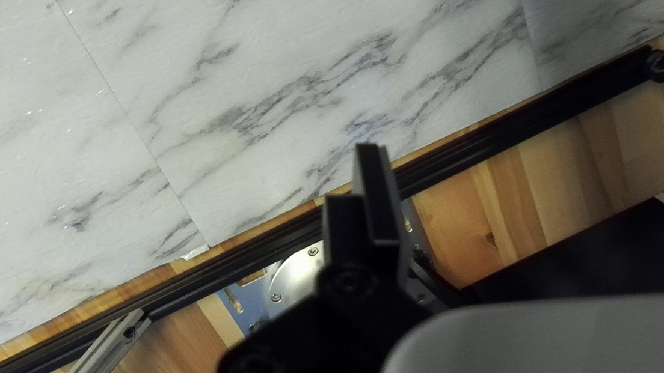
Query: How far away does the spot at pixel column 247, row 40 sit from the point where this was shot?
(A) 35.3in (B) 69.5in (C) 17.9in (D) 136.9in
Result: (C)
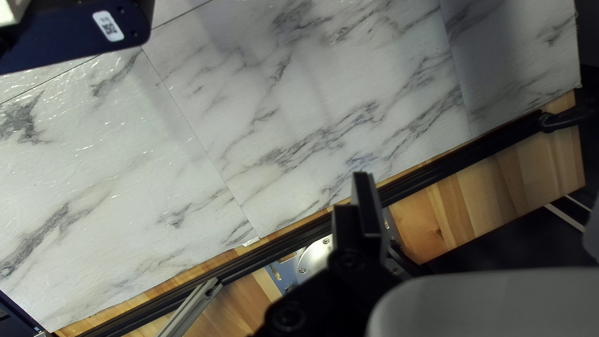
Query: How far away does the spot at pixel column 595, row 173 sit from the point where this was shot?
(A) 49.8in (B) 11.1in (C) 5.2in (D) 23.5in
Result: (D)
